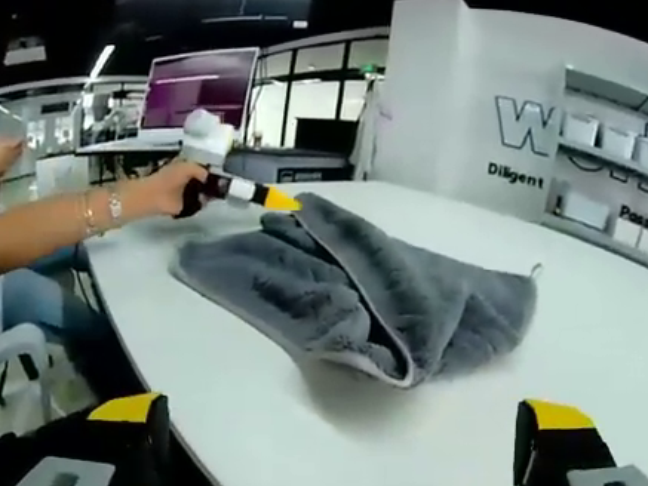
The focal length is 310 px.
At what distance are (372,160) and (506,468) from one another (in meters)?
2.900

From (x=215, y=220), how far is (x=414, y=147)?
256.4cm

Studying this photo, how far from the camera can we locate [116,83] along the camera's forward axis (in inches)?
179.97

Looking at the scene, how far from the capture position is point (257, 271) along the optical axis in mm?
299

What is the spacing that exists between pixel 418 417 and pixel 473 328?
84mm

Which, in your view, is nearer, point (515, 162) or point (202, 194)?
point (202, 194)

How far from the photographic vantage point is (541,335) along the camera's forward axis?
260 millimetres

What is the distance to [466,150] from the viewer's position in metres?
2.581

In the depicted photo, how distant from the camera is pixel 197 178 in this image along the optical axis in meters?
0.393

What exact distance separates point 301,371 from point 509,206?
2.801m

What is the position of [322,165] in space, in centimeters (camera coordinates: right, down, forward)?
(-1.5, -70.4, 277.6)

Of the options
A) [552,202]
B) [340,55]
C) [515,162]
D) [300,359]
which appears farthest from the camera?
[340,55]

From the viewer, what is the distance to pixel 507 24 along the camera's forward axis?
6.587 ft

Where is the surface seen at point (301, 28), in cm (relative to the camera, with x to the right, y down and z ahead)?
(-5.7, -51.3, 62.1)

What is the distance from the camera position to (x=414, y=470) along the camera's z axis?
5.01 inches

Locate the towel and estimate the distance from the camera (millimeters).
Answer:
[362, 283], 273 millimeters

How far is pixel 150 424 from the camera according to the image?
0.074 m

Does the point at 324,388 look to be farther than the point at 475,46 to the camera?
No
